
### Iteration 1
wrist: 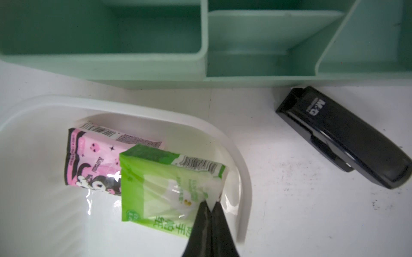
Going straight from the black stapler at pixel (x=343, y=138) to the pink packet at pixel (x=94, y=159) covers 0.195 meters.
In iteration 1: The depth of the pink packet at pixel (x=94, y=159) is 0.107 meters.
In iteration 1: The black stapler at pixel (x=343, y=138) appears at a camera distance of 0.117 meters.

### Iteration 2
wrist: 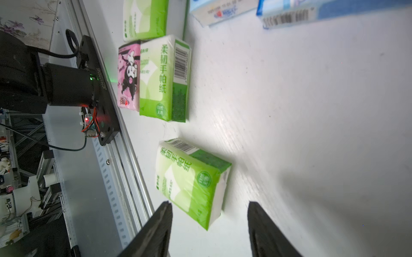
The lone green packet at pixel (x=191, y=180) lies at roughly 0.123 meters from the camera.
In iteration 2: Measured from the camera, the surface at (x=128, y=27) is 0.162 meters away.
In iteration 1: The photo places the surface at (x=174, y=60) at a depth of 0.060 meters.

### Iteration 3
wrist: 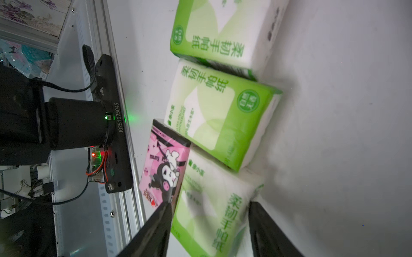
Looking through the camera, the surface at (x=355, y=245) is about 0.078 meters away.
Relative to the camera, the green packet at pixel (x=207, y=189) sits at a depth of 0.098 meters.
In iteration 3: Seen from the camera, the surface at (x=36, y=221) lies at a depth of 0.625 meters.

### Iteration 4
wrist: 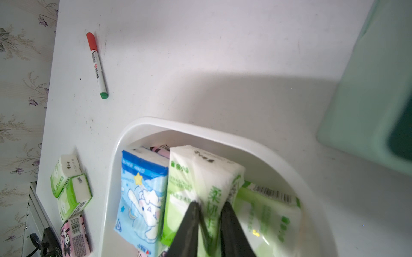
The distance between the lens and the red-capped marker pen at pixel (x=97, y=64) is 0.261 meters.

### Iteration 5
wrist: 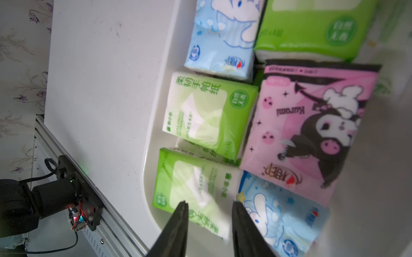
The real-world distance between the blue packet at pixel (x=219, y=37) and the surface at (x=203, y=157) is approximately 0.085 meters.
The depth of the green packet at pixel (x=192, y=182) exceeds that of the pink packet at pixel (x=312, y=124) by 0.035 meters.
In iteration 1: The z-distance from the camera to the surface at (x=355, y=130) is 0.116 meters.

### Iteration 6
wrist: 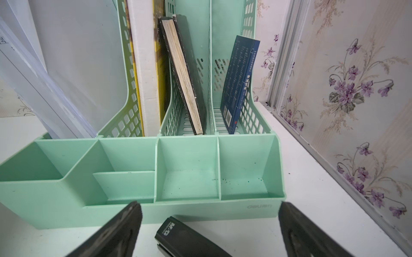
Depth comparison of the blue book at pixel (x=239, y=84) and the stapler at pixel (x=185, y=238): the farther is the blue book.
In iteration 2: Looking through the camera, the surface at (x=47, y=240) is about 0.628 meters away.
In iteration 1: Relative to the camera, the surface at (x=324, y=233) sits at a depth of 0.172 meters.
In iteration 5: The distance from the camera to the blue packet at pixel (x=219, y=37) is 0.099 meters.
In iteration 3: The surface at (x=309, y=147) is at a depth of 0.088 meters.
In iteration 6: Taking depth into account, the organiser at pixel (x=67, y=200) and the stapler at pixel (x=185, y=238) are 0.136 meters apart.
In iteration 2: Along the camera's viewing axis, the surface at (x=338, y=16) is 0.087 meters out.
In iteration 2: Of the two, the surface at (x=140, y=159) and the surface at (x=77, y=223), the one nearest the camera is the surface at (x=140, y=159).
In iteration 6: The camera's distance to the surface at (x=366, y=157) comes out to 0.267 meters.
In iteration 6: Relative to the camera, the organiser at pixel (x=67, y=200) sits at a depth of 0.159 meters.
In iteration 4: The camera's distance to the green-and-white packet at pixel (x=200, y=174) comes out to 0.087 meters.
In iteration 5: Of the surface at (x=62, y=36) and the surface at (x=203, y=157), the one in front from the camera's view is the surface at (x=203, y=157).
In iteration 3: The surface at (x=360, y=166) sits 0.076 meters from the camera.
